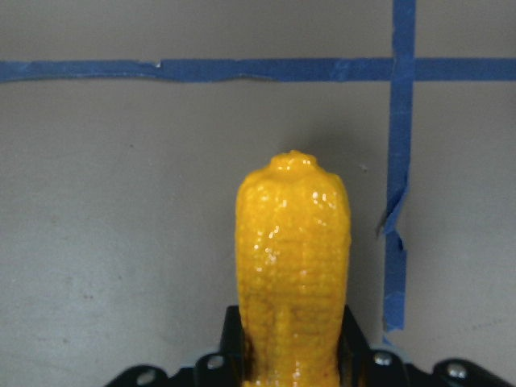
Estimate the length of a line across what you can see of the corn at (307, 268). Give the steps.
True span ≈ 4.1 cm
Opposite edges: (236, 268), (348, 268)
Span in pixels = 348 - 236 = 112 px
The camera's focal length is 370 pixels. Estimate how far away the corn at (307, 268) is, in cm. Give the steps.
Depth = focal length * true span / span in pixels = 370 * 4.1 / 112 = 13.5 cm
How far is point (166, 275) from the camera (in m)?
0.17
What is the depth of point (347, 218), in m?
0.14
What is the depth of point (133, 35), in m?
0.16
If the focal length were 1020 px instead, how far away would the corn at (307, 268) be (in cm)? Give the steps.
Depth = focal length * true span / span in pixels = 1020 * 4.1 / 112 = 37.3 cm
